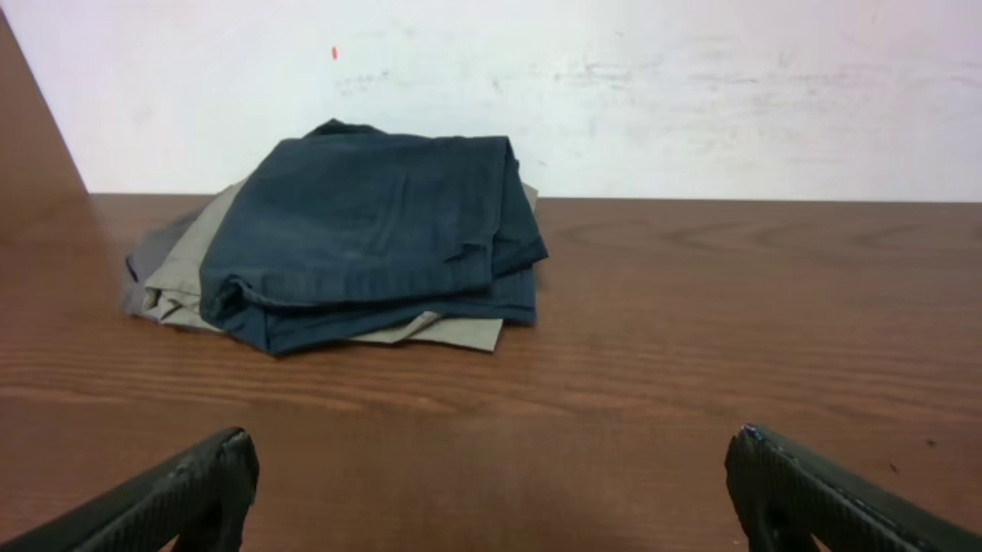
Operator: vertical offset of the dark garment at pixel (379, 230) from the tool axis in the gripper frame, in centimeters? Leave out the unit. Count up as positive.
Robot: -6.7
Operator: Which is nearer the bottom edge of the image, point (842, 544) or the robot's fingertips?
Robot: point (842, 544)
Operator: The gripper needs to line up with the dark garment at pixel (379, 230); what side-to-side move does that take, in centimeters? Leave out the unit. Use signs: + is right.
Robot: -9.0
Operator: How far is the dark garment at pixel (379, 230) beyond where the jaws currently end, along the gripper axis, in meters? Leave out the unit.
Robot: 0.295
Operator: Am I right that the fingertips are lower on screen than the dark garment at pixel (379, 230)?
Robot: yes
